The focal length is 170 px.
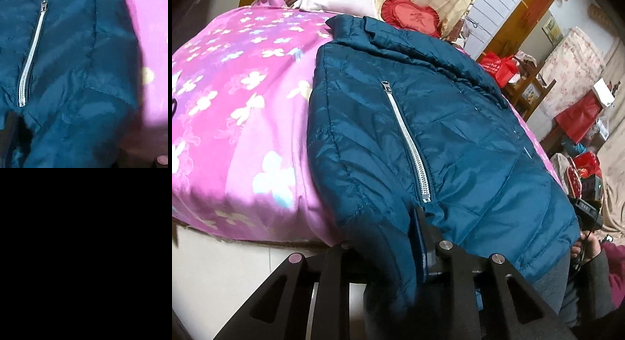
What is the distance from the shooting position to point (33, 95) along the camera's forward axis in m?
0.13

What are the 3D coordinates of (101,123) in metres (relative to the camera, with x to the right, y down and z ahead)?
(0.010, 0.021, 0.090)

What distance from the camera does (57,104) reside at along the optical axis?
0.12 m

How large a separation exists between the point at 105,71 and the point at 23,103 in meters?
0.07

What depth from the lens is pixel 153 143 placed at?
10.6 centimetres

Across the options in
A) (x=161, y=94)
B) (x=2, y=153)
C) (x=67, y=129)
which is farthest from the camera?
(x=161, y=94)

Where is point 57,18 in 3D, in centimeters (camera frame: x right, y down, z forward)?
(-2.8, -7.3, 18.1)

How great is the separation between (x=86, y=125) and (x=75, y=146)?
1.3 cm

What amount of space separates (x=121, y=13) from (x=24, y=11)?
148 mm

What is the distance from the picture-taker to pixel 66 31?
160 mm

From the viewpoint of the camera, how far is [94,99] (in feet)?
0.33

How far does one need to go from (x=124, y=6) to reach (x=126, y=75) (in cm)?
8.9

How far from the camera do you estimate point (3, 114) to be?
0.13 metres

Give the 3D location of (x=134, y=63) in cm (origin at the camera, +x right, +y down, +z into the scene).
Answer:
(3.7, -1.4, 12.1)

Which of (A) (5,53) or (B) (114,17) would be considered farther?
(A) (5,53)

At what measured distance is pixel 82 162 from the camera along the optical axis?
0.08 m

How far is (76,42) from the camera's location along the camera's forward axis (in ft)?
0.48

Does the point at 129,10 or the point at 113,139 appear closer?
the point at 113,139

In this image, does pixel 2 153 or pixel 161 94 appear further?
pixel 161 94

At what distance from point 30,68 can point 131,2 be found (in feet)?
0.46

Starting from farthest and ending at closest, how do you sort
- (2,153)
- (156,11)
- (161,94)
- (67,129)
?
(156,11), (161,94), (67,129), (2,153)

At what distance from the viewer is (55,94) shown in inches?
4.82

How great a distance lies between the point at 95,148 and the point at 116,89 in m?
0.04
